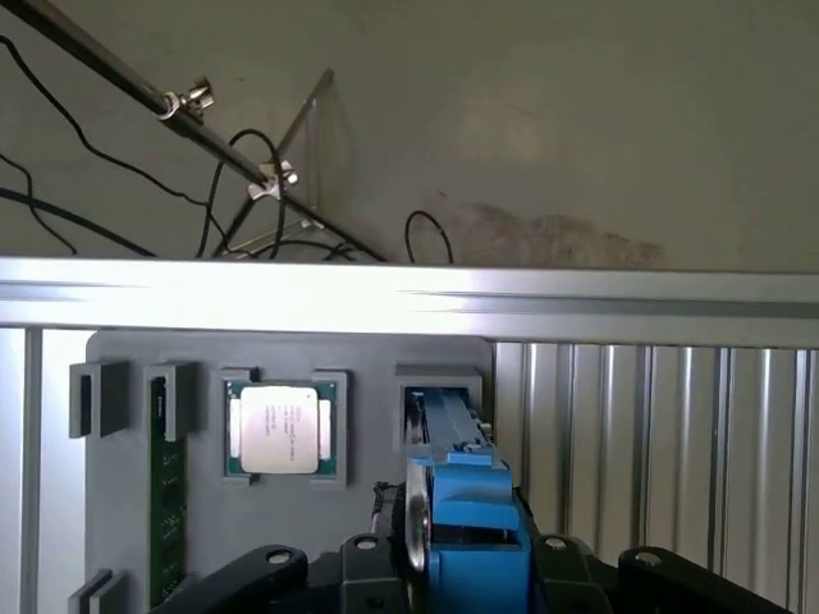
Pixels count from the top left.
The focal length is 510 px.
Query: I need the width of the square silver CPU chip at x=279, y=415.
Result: My estimate is 3.8 centimetres.
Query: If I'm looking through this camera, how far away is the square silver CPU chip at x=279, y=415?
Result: It's about 23.9 centimetres away.
